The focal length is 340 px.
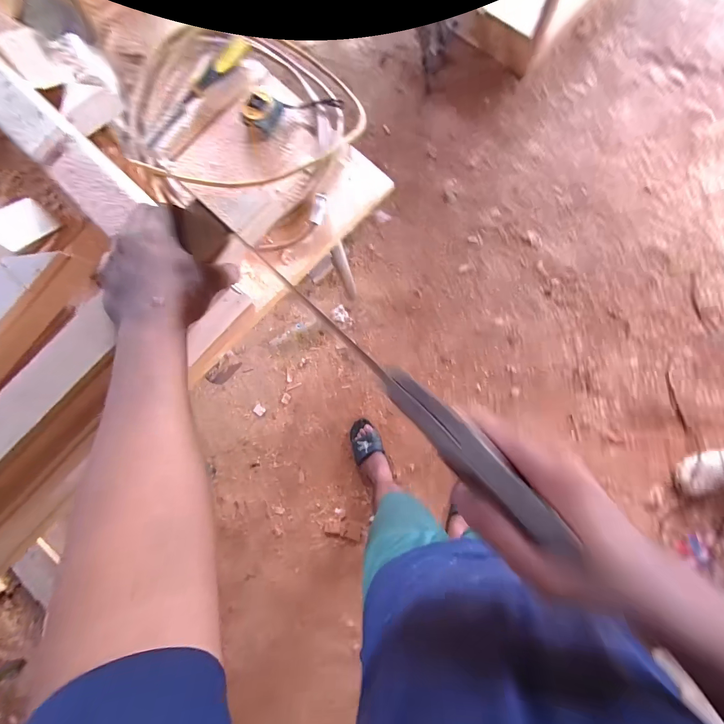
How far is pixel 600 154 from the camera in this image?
4.611 ft

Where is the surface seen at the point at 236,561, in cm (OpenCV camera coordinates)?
(-48.7, 77.0, 131.8)

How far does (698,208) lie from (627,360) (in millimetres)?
668

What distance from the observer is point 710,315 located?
51.62 inches

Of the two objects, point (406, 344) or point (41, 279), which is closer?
point (41, 279)

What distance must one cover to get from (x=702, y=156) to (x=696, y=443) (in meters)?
1.177

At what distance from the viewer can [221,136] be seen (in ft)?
1.948

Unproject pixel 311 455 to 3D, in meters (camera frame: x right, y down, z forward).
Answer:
(-0.206, 0.378, 1.378)

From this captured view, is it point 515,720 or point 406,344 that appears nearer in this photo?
point 515,720

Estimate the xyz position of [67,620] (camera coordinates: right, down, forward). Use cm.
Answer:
(-16.2, 14.3, 18.8)

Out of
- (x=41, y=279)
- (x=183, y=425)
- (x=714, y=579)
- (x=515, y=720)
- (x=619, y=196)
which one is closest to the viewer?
(x=515, y=720)

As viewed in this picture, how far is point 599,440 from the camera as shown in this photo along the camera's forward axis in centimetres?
129.4

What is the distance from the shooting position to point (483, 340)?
53.71 inches

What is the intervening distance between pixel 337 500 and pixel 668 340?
141.5 centimetres

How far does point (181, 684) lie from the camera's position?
17.1 cm

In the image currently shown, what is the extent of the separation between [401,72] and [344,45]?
0.312m

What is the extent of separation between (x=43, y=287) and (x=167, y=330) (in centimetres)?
22.7

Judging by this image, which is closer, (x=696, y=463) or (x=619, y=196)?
(x=696, y=463)

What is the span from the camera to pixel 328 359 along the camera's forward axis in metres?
1.412

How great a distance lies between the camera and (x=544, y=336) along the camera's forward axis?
1.341 metres

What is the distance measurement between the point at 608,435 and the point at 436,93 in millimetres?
1556

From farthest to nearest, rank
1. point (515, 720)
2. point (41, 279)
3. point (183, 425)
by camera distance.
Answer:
point (41, 279) → point (183, 425) → point (515, 720)

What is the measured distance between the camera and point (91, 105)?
558mm
